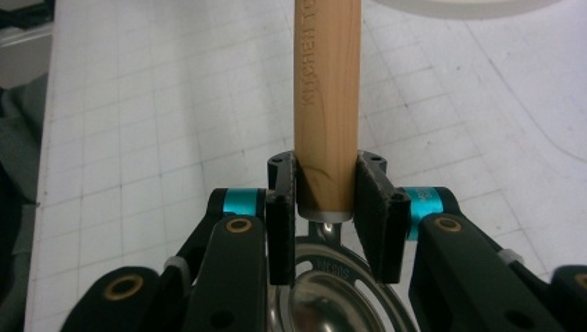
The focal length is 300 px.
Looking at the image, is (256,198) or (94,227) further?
(94,227)

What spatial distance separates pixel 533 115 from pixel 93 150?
0.247m

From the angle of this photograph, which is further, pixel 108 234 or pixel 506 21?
pixel 506 21

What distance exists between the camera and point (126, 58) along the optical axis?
0.672 feet

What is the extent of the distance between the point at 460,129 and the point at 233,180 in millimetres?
122

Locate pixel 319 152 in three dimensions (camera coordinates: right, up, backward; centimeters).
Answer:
(0.7, 0.4, -8.5)

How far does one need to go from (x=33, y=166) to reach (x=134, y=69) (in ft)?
0.505

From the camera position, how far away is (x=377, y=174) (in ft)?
0.266

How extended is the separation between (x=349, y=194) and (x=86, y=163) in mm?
164

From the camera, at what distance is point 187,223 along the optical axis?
155 mm

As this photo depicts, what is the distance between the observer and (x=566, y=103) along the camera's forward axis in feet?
0.508

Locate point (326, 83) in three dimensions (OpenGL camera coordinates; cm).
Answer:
(0.9, 2.2, -8.0)

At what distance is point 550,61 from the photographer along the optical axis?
16.5 cm

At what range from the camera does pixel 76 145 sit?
0.183m

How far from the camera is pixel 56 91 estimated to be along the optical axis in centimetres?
20.2

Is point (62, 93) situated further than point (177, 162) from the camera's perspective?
Yes

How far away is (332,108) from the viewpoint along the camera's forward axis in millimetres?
81
